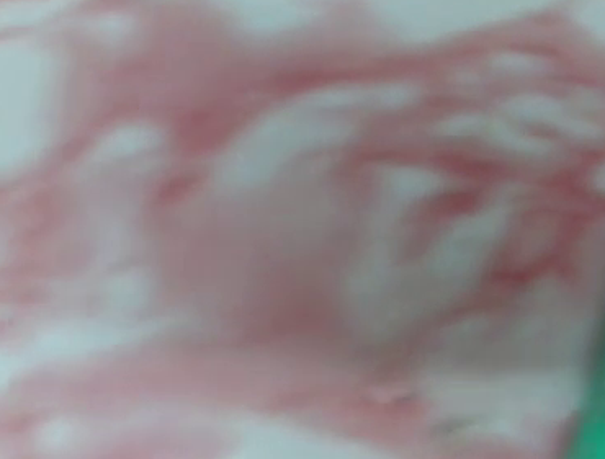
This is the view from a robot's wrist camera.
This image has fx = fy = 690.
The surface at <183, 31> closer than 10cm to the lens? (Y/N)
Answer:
N
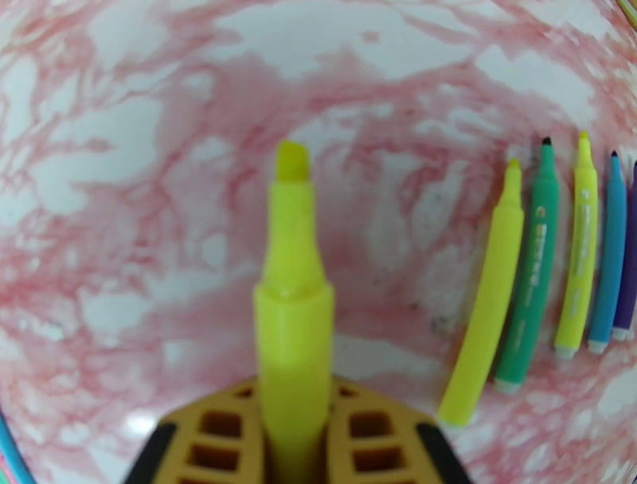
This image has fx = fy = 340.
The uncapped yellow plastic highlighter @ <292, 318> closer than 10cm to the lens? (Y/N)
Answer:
Y
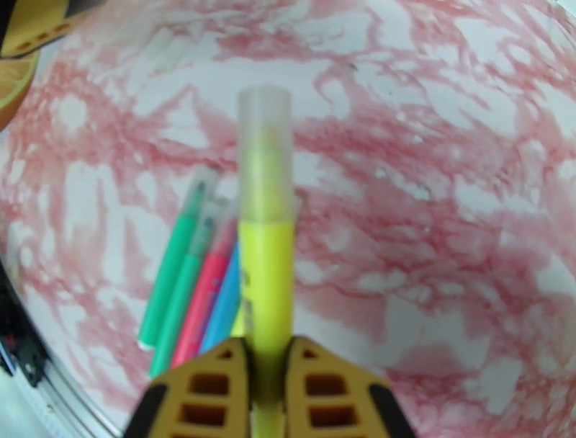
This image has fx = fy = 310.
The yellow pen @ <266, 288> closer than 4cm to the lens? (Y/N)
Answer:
N
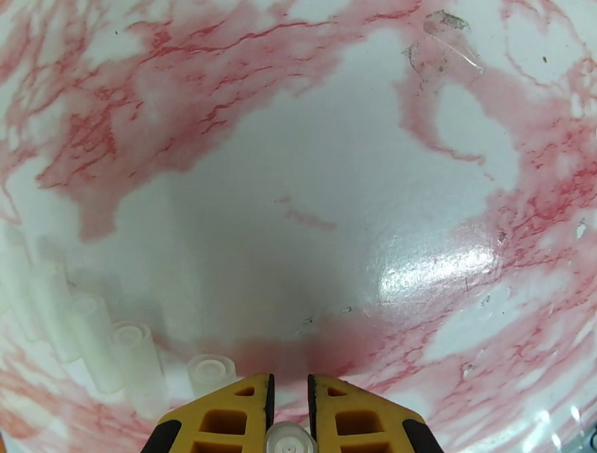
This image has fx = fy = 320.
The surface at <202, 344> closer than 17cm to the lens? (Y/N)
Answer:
Y
